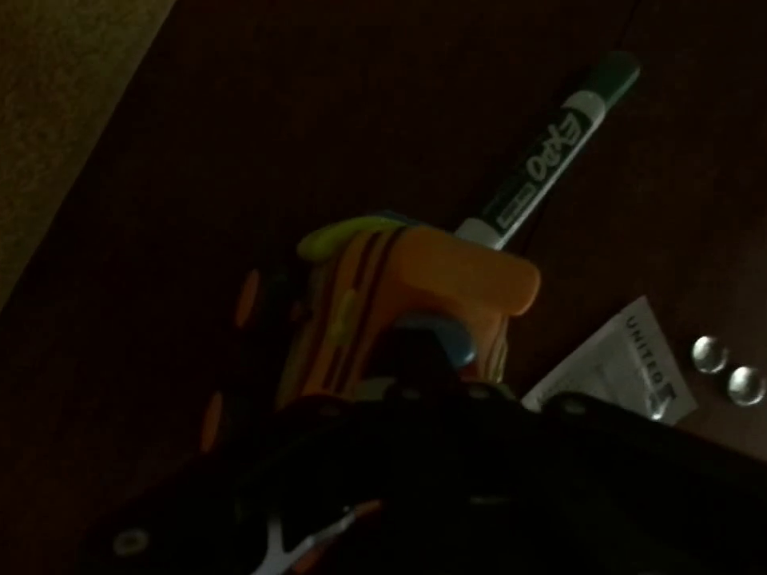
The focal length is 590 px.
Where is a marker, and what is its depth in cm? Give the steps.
Pixel: (522, 190)
Opposite edges: (536, 139), (567, 165)
Size in the image = √((567 - 536)² + (165 - 139)²) = 40 px
True size ≈ 1.7 cm
Depth = focal length · true size / size in the image = 590 · 1.7 / 40 = 25.1 cm
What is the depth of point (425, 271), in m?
0.17
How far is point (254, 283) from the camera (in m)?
0.20
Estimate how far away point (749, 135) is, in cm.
28.2
